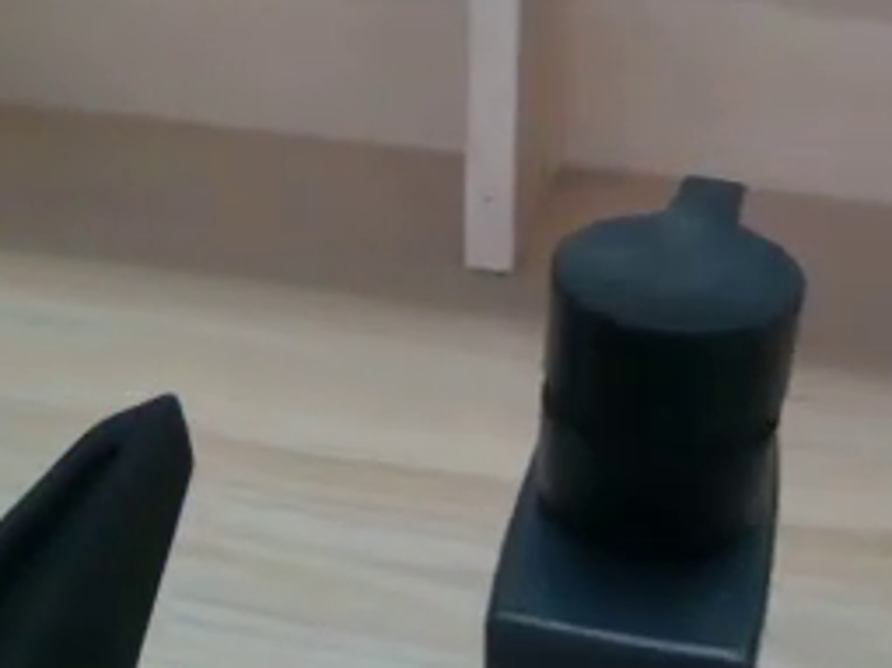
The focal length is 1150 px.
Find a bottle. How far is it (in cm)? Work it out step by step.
Pixel: (641, 540)
Endpoints: (495, 591), (760, 635)
Apparent size = sqrt((760 - 495)^2 + (635 - 591)^2) = 269 px
Actual size: about 3.3 cm
Depth = focal length * actual size / apparent size = 1150 * 3.3 / 269 = 14.1 cm
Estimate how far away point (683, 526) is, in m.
0.141
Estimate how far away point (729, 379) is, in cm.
13.0
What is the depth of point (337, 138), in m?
0.523
